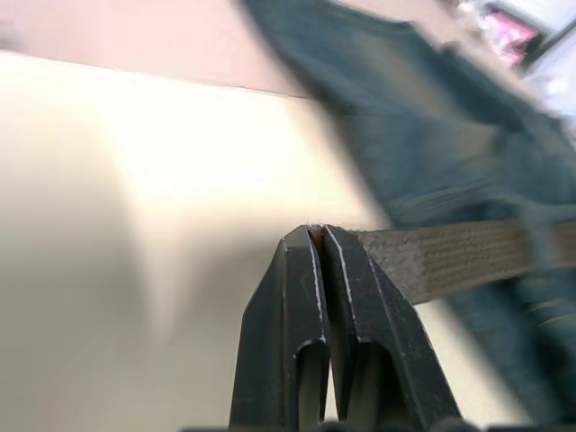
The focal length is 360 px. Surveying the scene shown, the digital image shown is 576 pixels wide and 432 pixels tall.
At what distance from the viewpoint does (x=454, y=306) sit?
163mm

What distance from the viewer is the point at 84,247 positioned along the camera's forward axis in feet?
0.312

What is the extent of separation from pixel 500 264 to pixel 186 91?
0.160 m

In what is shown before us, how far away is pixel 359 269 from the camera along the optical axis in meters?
0.073

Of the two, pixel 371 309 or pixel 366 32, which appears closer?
pixel 371 309

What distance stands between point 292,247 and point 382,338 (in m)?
0.028

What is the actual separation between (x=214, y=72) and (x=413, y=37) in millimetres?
278

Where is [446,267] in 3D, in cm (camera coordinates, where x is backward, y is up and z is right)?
(-13.5, -2.1, 6.2)

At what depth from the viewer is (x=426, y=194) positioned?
184 millimetres

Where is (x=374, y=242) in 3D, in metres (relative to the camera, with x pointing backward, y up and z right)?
(-0.119, -0.010, 0.030)

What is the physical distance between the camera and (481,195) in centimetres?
20.2

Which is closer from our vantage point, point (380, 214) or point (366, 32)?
point (380, 214)

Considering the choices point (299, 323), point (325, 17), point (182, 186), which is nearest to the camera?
point (299, 323)

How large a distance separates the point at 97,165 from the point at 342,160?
0.376ft

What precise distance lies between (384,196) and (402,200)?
11mm

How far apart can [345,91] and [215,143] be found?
0.323ft

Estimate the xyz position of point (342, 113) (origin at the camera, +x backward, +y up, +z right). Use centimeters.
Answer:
(-20.3, 5.7, 3.2)

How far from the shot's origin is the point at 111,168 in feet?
0.370

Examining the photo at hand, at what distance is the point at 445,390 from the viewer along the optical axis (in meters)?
0.055

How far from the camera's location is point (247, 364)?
0.059 m

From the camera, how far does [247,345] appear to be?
0.061m

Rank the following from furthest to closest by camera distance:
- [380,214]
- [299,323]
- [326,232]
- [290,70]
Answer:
[290,70]
[380,214]
[326,232]
[299,323]

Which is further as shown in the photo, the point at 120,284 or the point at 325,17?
the point at 325,17
